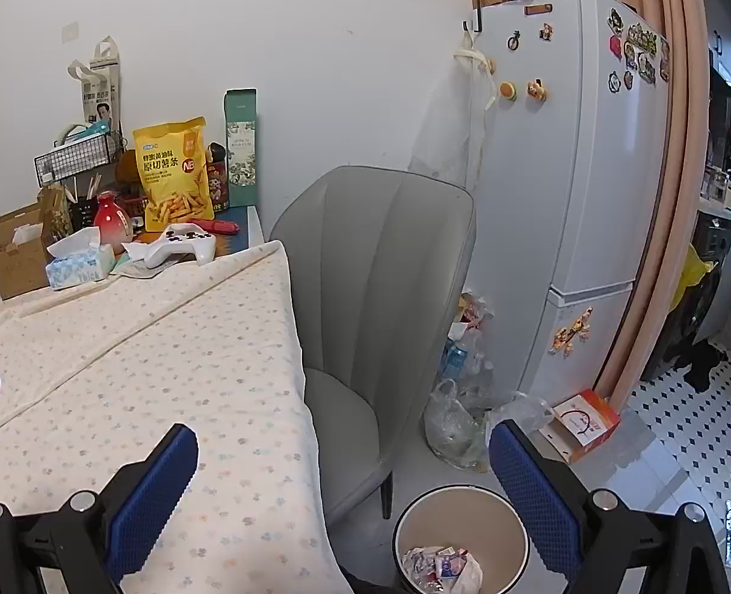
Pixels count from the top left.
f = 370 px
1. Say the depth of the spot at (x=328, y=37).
93.1 cm
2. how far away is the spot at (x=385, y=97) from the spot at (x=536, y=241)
64.7 cm
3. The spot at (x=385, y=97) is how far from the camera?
107.5 cm
